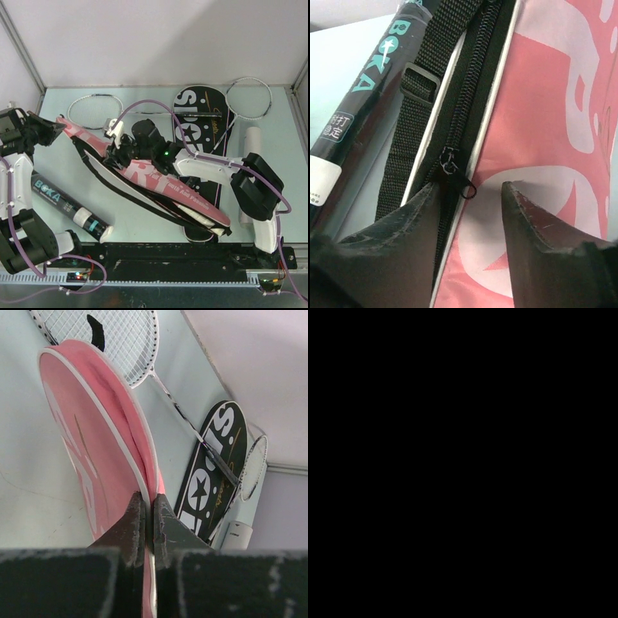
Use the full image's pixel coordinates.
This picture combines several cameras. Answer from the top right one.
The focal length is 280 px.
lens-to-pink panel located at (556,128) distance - 15.5 cm.
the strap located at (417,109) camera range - 14.9 cm.
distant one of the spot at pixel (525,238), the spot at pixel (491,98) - The spot at pixel (491,98).
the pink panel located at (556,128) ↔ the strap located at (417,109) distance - 7.8 cm.
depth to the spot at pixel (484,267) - 15.3 cm.
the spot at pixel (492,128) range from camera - 13.9 cm.
